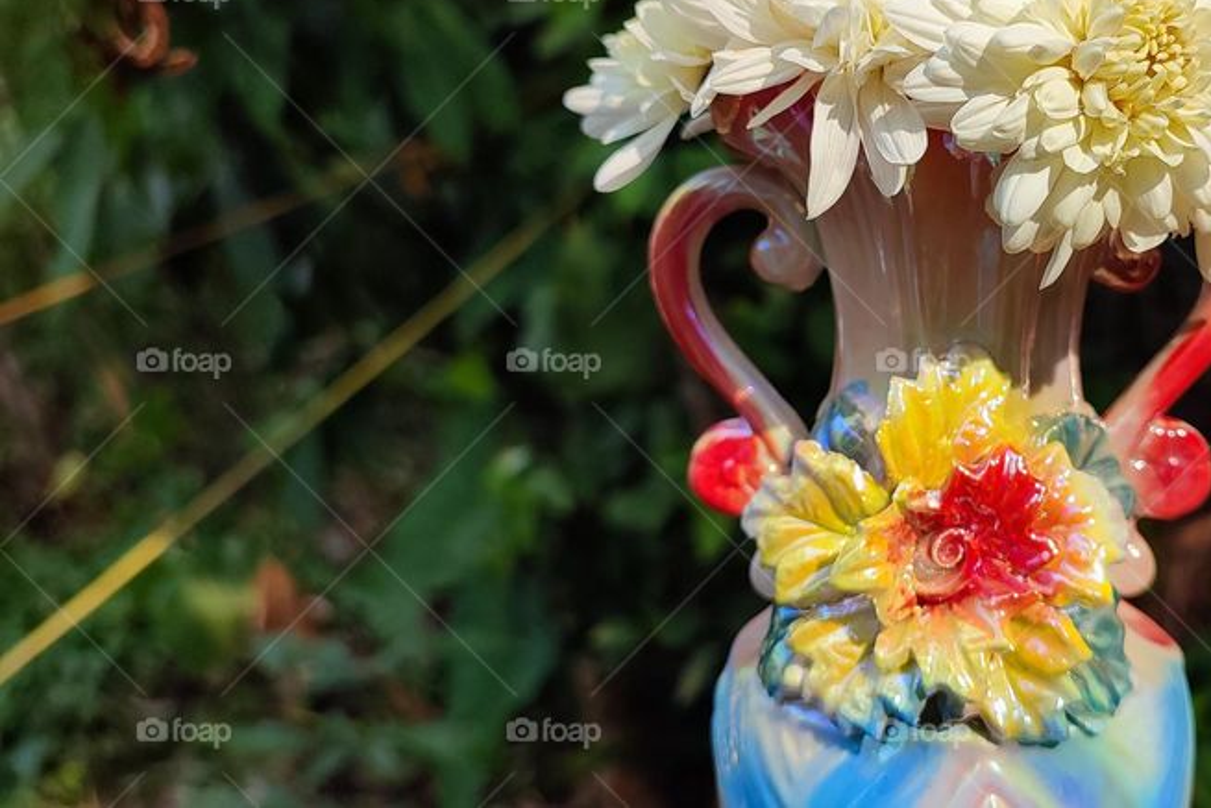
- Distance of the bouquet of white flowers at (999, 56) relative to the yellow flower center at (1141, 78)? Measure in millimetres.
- Approx. 27 mm
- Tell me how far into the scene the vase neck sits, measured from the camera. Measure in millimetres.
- Approx. 478 mm
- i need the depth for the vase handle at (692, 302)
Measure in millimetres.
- Approx. 515 mm
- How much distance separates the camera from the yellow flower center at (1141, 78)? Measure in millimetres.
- Approx. 435 mm
